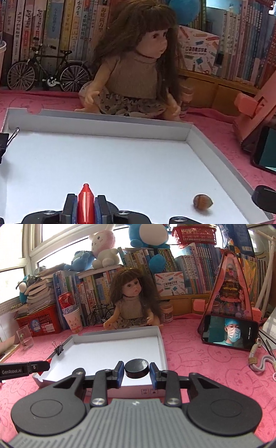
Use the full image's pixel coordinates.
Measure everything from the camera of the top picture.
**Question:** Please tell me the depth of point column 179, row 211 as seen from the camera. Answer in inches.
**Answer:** ~11.0 inches

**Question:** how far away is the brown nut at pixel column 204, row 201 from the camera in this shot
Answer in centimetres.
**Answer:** ~28.5 centimetres

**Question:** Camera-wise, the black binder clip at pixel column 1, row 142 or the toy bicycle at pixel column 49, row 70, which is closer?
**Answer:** the black binder clip

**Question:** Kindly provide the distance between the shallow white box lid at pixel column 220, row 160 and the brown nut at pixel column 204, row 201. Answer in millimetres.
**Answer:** ~97 millimetres

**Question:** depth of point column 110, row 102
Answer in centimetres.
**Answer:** ~46.8 centimetres

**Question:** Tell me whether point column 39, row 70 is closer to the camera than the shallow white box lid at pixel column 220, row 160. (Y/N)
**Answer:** N

